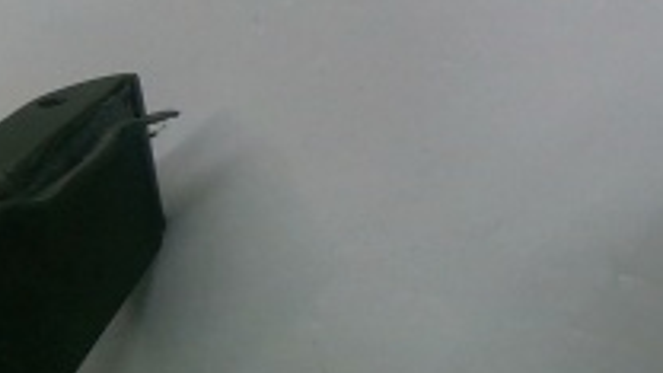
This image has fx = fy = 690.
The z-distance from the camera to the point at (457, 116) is 10 centimetres.
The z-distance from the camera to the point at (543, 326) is 9 centimetres.
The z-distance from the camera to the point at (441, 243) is 10 centimetres.
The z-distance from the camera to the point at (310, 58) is 11 centimetres.
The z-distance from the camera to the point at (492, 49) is 10 centimetres.
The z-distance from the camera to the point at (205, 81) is 11 centimetres.
